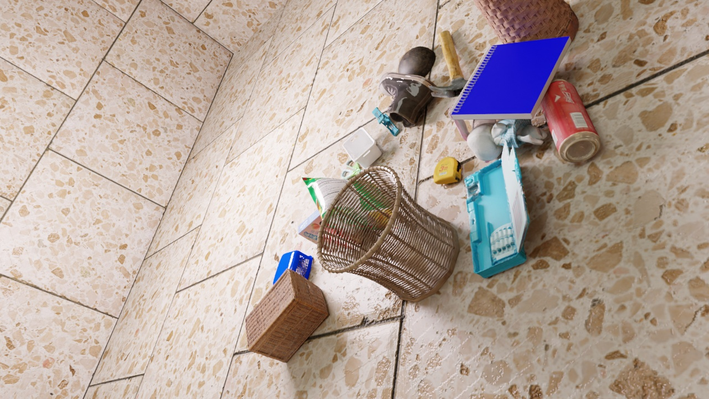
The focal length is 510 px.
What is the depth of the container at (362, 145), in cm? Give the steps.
Edges: (350, 136), (374, 161)
Real span ≈ 9.7 cm
Span in pixels = √((374 - 350)² + (161 - 136)²) = 35 px
Depth = focal length × real span / span in pixels = 510 × 9.7 / 35 = 141.3 cm
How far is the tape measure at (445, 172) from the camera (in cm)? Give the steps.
Edges: (434, 170), (461, 170)
Real span ≈ 6.1 cm
Span in pixels = 461 - 434 = 27 px
Depth = focal length × real span / span in pixels = 510 × 6.1 / 27 = 115.2 cm
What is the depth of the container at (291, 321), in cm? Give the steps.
Edges: (313, 283), (254, 352)
Real span ≈ 22.2 cm
Span in pixels = √((313 - 254)² + (352 - 283)²) = 91 px
Depth = focal length × real span / span in pixels = 510 × 22.2 / 91 = 124.4 cm
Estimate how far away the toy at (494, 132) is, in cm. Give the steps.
Edges: (464, 138), (545, 138)
Real span ≈ 16.2 cm
Span in pixels = 545 - 464 = 81 px
Depth = focal length × real span / span in pixels = 510 × 16.2 / 81 = 102.0 cm
